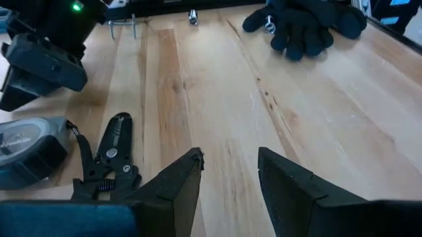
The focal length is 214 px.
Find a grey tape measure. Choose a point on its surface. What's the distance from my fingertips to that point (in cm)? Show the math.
Where the fingertips would meet: at (231, 157), depth ≈ 11.0 cm
Grey tape measure: at (26, 151), depth ≈ 15.6 cm
Ahead = object depth - fingertip depth = 15.6 - 11.0 = 4.6 cm
Right of the fingertips ≈ -14.8 cm
Down from the fingertips ≈ 0.4 cm
Distance = √(ahead² + right² + down²) = √(4.6² + (-14.8)² + 0.4²) = 15.5 cm
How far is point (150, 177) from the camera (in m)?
0.175
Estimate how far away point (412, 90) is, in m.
0.235
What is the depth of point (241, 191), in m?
0.165
